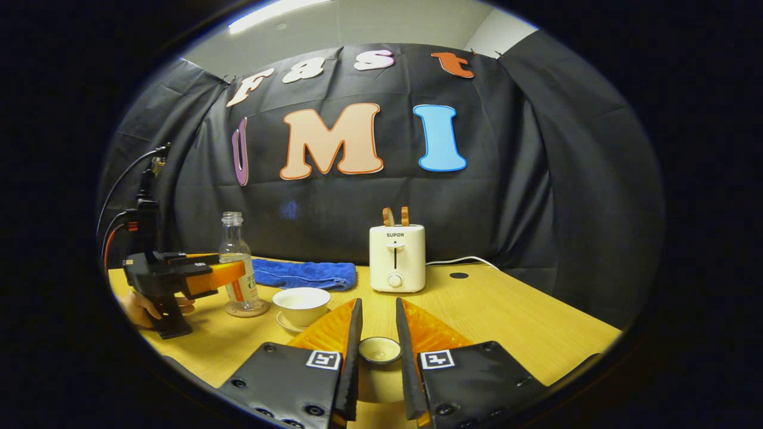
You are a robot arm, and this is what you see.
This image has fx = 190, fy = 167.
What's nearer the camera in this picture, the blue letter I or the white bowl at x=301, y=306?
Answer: the white bowl
